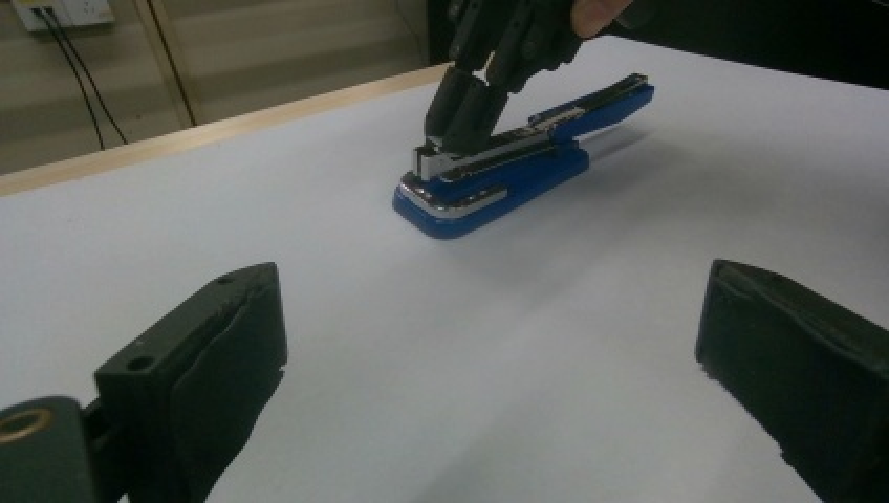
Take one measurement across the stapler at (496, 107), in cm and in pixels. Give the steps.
Physical size ~ 13.1 cm
Edge pixels: (399, 212), (569, 30)
Size in the image = sqrt((569 - 399)**2 + (212 - 30)**2) = 249 px
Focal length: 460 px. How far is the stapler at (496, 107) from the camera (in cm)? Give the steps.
Distance from the camera = focal length * physical size / size in the image = 460 * 13.1 / 249 = 24.2 cm
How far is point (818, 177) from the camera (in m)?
0.301
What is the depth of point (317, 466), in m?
0.153
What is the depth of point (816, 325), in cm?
6.8
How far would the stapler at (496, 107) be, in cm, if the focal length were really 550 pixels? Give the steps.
Distance from the camera = focal length * physical size / size in the image = 550 * 13.1 / 249 = 28.9 cm
